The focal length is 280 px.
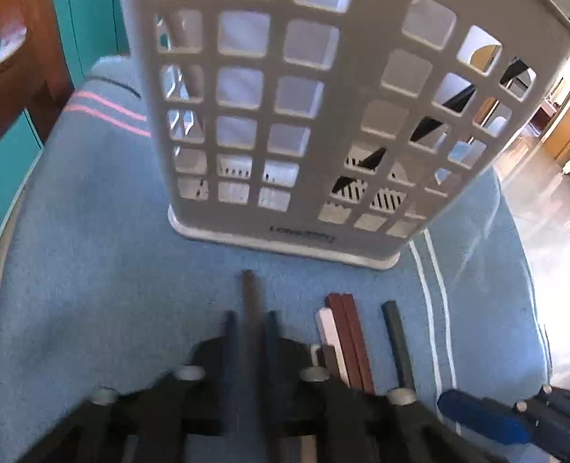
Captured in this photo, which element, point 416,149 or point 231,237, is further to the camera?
point 231,237

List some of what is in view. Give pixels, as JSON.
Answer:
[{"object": "white lattice utensil basket", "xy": [285, 92]}, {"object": "black chopstick", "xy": [451, 104]}]

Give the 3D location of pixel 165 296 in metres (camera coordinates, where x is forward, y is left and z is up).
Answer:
(0.121, 0.055, -0.030)

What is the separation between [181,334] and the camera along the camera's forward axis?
0.114 meters

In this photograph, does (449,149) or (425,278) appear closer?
(449,149)

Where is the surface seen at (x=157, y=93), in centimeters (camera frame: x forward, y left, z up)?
(7.5, 3.8, 4.4)

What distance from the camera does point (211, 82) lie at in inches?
2.82

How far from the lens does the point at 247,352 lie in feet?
0.379

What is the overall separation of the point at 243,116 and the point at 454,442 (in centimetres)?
10.9

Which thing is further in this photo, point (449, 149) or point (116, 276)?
point (116, 276)

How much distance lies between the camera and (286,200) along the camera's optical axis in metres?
0.123

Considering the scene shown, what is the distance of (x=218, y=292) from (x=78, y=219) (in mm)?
84

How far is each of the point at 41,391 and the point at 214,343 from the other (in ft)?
0.287

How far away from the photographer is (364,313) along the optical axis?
5.52 inches

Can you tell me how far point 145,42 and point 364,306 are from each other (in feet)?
0.483

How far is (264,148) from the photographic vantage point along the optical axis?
94 mm

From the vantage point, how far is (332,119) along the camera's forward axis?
0.081 meters

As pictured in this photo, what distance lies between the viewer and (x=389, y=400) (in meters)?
0.065
